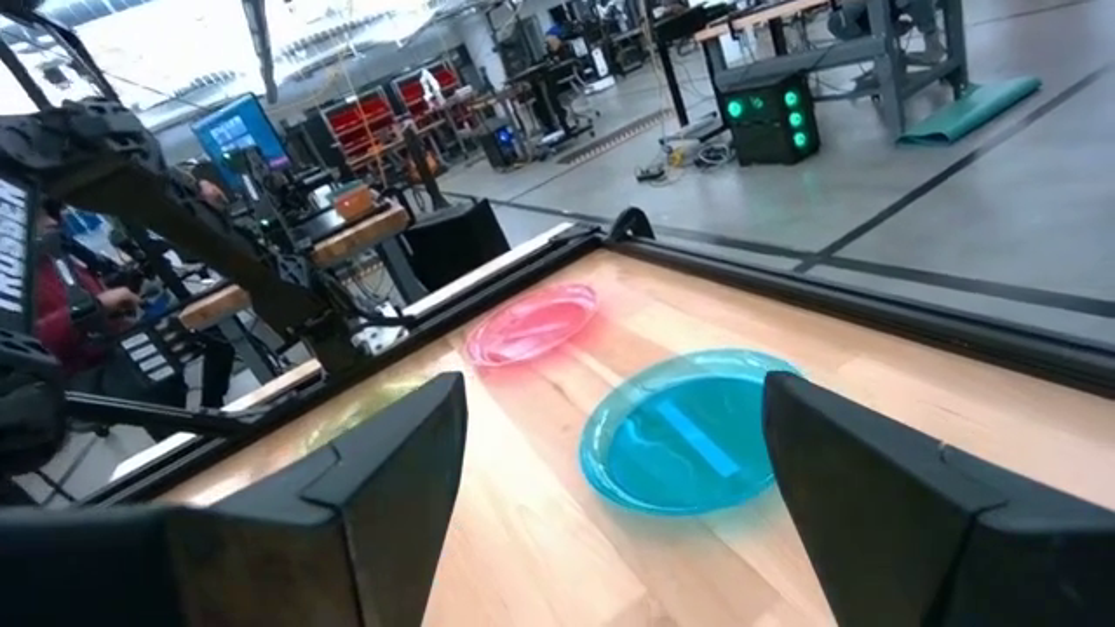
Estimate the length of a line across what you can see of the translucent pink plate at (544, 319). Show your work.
Actual size ≈ 15.4 cm
Opposite edges: (471, 356), (594, 294)
Apparent size = √((594 - 471)² + (356 - 294)²) = 138 px
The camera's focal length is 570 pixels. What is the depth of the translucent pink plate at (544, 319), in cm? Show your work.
Depth = focal length · actual size / apparent size = 570 · 15.4 / 138 = 63.6 cm
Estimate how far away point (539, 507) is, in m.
0.372
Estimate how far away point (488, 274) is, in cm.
81.2
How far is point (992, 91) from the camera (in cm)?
297.5
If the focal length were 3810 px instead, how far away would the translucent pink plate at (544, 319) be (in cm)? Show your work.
Depth = focal length · actual size / apparent size = 3810 · 15.4 / 138 = 425.2 cm
